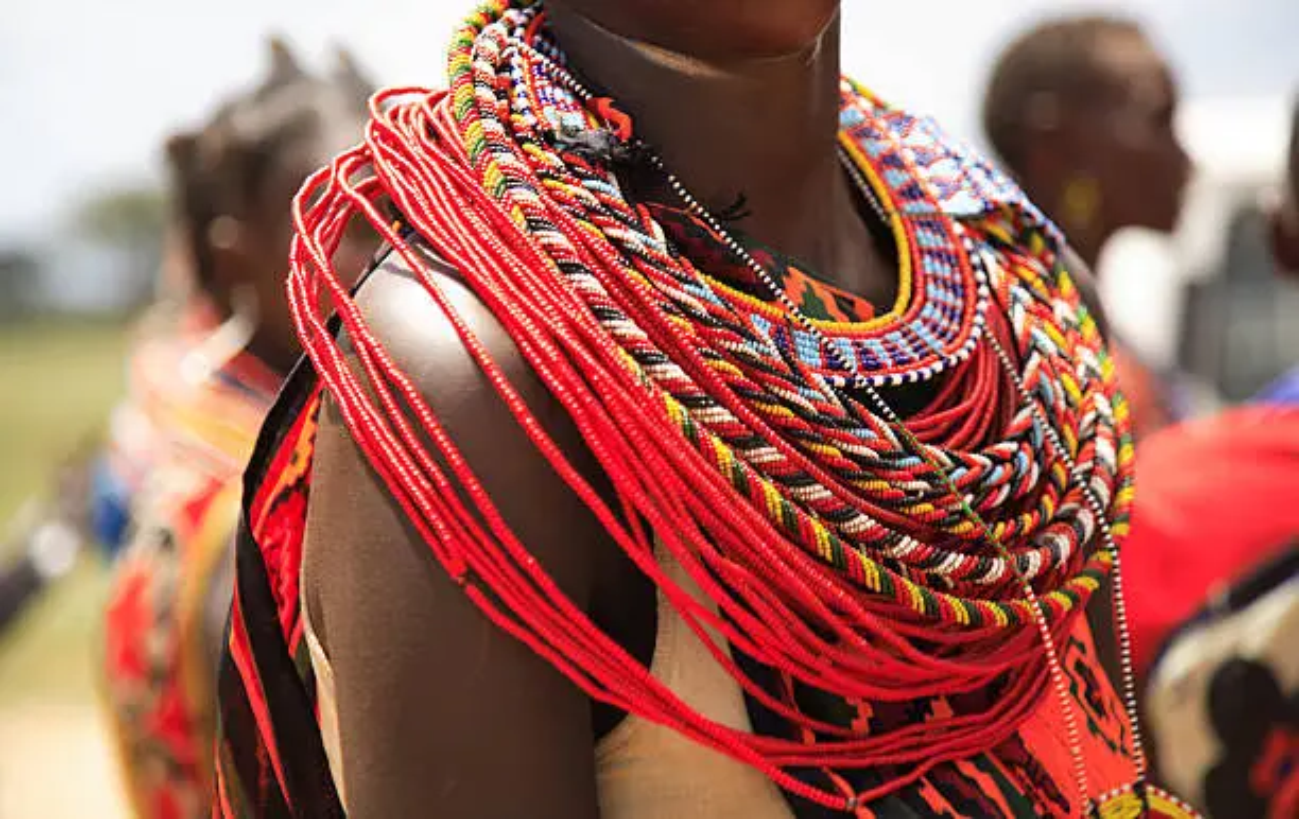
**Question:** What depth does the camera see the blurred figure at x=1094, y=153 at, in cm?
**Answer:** 279.6

